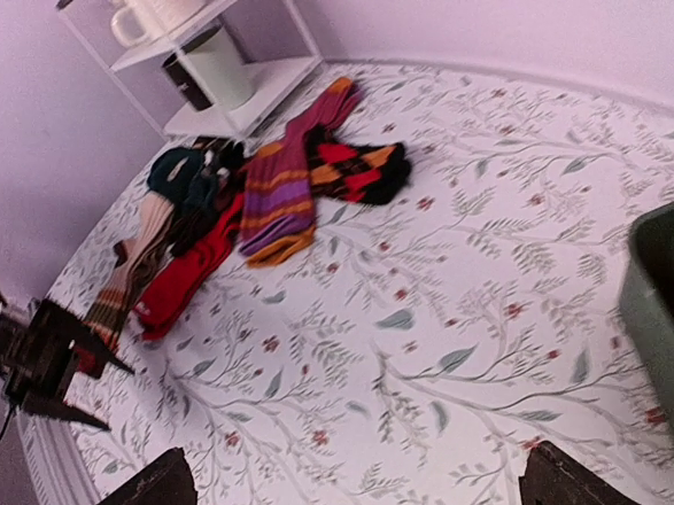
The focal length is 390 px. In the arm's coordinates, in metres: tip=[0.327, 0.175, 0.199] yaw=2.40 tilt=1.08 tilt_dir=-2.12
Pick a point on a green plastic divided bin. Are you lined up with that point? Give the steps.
Green plastic divided bin: at (669, 295)
Going straight down, the gripper lands at: (450, 490)
Offset right in the picture ~ 0.193 m
Offset up in the picture ~ 0.102 m
Picture right, in the arm's axes = (cos(yaw), sin(yaw)) = (cos(2.40), sin(2.40)) = (-0.737, 0.675)
Picture up, in the arm's axes = (-sin(yaw), cos(yaw)) = (-0.675, -0.737)
Move = offset right * picture right + offset up * picture up = 0.193 * (-0.737, 0.675) + 0.102 * (-0.675, -0.737) = (-0.211, 0.055) m
Goal = tip + move = (0.327, 0.175) + (-0.211, 0.055) = (0.116, 0.230) m
Length of the move = sqrt((-0.211)**2 + 0.055**2) = 0.218 m
Lined up (within 0.02 m)? 0.218 >= 0.02, so no
